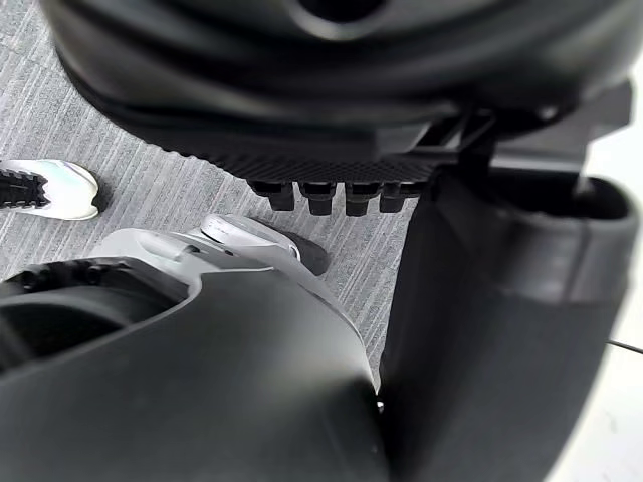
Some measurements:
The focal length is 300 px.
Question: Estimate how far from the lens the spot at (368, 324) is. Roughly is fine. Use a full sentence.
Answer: As far as I can tell, the spot at (368, 324) is 63 cm from the camera.

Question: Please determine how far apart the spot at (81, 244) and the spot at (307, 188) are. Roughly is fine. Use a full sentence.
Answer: The distance of the spot at (81, 244) from the spot at (307, 188) is about 67 cm.

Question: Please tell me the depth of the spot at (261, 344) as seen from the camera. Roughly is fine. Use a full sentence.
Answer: The spot at (261, 344) lies at roughly 7 cm from the camera.

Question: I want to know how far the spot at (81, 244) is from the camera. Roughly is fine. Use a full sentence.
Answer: From the viewpoint of this photo, the spot at (81, 244) is 58 cm away.

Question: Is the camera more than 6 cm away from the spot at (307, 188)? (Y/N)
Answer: Y

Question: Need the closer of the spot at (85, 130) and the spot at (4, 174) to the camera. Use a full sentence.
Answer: Comparing the spot at (85, 130) and the spot at (4, 174), the smaller distance from the camera belongs to the spot at (4, 174).

